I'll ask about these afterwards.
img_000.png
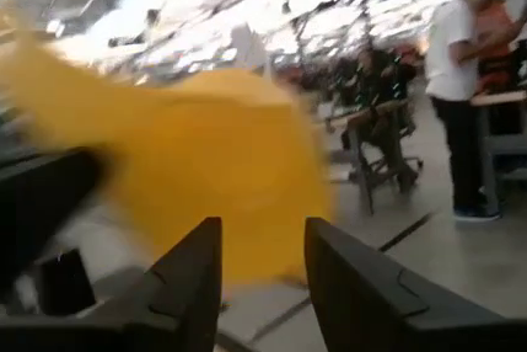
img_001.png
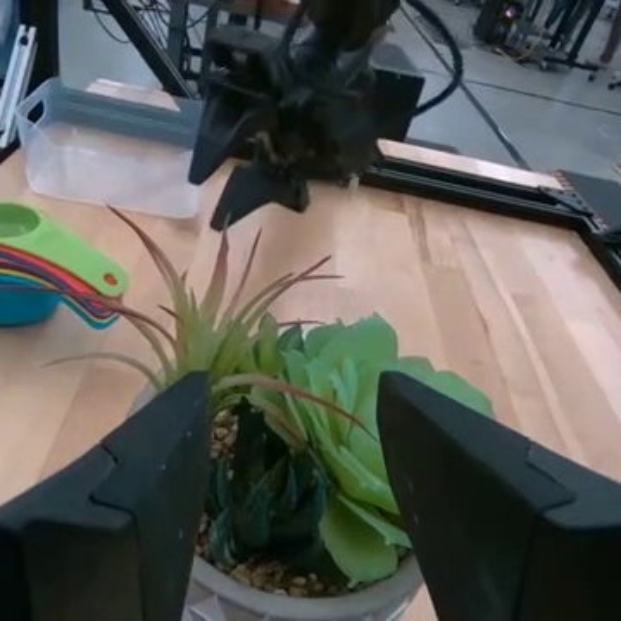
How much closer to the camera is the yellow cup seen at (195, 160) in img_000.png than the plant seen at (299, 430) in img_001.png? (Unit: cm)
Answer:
4.1
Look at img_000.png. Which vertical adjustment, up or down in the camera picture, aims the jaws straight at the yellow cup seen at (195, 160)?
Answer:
up
